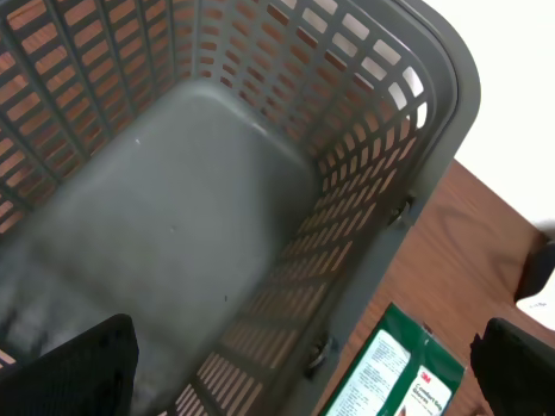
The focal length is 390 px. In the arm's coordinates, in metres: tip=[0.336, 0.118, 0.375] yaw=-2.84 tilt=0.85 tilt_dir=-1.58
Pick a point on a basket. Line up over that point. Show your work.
Basket: pixel (262, 110)
Going straight down, the gripper lands at: (199, 339)
Offset right in the picture ≈ 0.048 m
Offset up in the picture ≈ 0.278 m
Picture right, in the arm's axes = (cos(yaw), sin(yaw)) = (cos(-2.84), sin(-2.84)) = (-0.955, -0.297)
Picture up, in the arm's axes = (-sin(yaw), cos(yaw)) = (0.297, -0.955)
Move = offset right × picture right + offset up × picture up = 0.048 × (-0.955, -0.297) + 0.278 × (0.297, -0.955) = (0.037, -0.280) m
Target = tip + move = (0.336, 0.118) + (0.037, -0.280) = (0.373, -0.162) m
Length of the move = √(0.037² + (-0.280)²) = 0.282 m
Lined up already (within 0.02 m)? 0.282 ≥ 0.02, so no
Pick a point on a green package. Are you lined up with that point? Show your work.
Green package: pixel (401, 378)
Going straight down, the gripper lands at: (199, 339)
Offset right in the picture ≈ 0.250 m
Offset up in the picture ≈ -0.044 m
Picture right, in the arm's axes = (cos(yaw), sin(yaw)) = (cos(-2.84), sin(-2.84)) = (-0.955, -0.297)
Picture up, in the arm's axes = (-sin(yaw), cos(yaw)) = (0.297, -0.955)
Move = offset right × picture right + offset up × picture up = 0.250 × (-0.955, -0.297) + (-0.044) × (0.297, -0.955) = (-0.252, -0.032) m
Target = tip + move = (0.336, 0.118) + (-0.252, -0.032) = (0.084, 0.086) m
Length of the move = √((-0.252)² + (-0.032)²) = 0.254 m
Lined up (within 0.02 m)? 0.254 ≥ 0.02, so no
